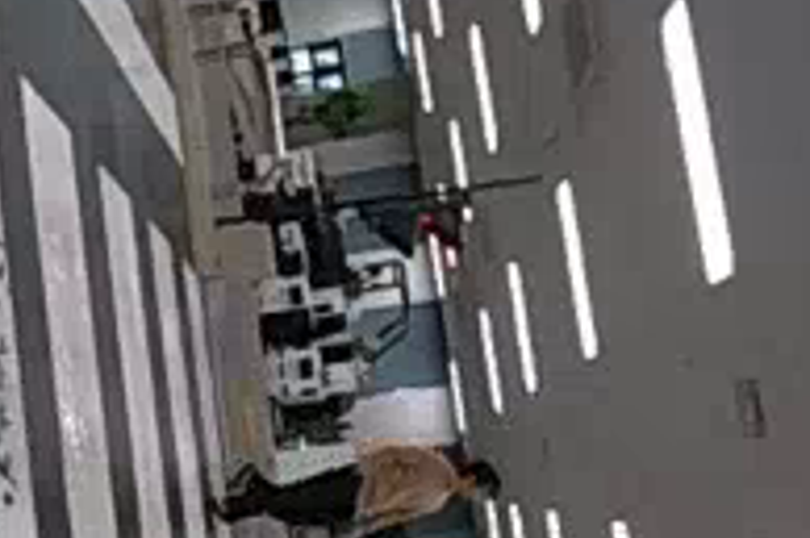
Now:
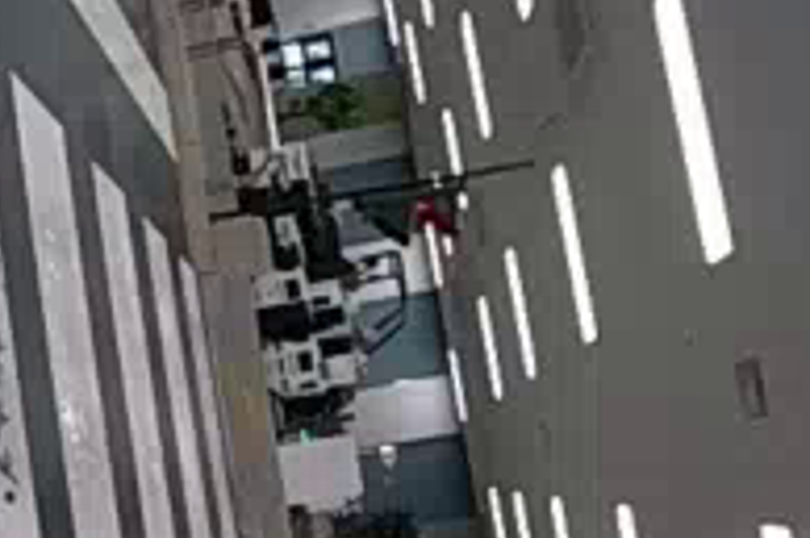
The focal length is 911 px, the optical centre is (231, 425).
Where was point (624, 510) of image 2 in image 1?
[619, 527]
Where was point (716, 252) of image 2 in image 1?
[717, 273]
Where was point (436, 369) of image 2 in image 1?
[436, 379]
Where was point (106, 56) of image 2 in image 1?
[115, 60]
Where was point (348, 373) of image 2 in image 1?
[349, 380]
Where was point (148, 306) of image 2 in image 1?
[151, 311]
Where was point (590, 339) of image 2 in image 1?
[591, 355]
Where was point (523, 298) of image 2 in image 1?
[525, 312]
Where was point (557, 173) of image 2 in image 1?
[562, 189]
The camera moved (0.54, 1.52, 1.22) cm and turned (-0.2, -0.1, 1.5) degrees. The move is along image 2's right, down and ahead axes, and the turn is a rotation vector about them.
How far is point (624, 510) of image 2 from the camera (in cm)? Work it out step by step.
In image 1: (619, 527)
Lens distortion: small
Without the rotation = (619, 527) rotated by (0.2, 0.1, -1.5) degrees = (623, 514)
Shift in y = 514 - 510 = 4 px, too small to triangulate
Depth by eye ~ 614.4 cm
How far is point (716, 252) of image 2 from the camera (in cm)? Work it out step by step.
In image 1: (717, 273)
Lens distortion: small
Without the rotation = (717, 273) rotated by (0.2, 0.1, -1.5) degrees = (715, 257)
Shift in y = 257 - 252 = 5 px, too small to triangulate
Depth by eye ~ 391.5 cm
